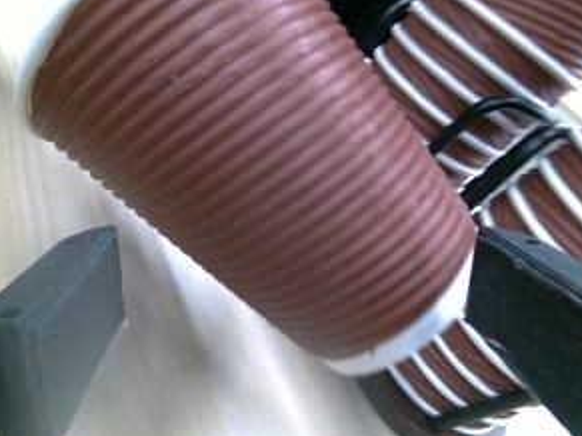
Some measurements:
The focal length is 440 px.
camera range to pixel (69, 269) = 74 millimetres
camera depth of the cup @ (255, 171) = 94 millimetres
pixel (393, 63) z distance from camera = 219 millimetres
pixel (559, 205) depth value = 166 millimetres
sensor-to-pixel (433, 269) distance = 107 millimetres
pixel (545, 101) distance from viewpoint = 202 millimetres
